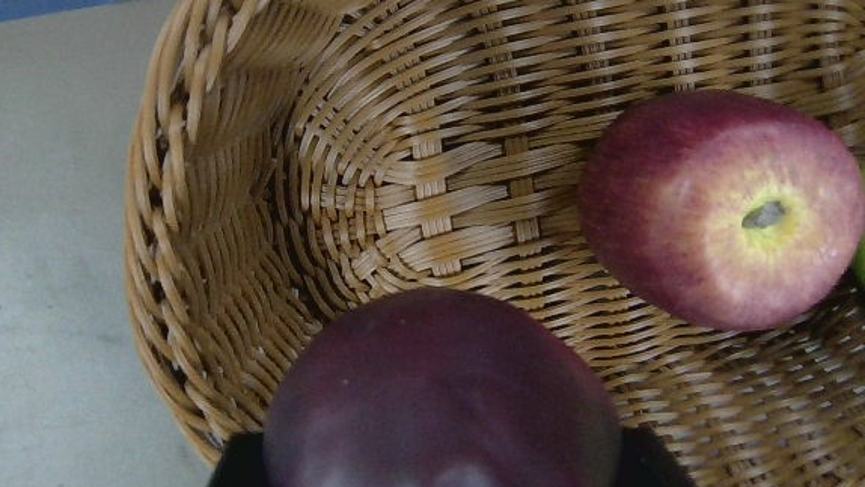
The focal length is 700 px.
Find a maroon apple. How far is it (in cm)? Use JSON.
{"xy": [440, 434], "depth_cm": 12.2}
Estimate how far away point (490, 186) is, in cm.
26.0
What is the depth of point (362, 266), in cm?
26.1
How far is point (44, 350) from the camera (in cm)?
26.0
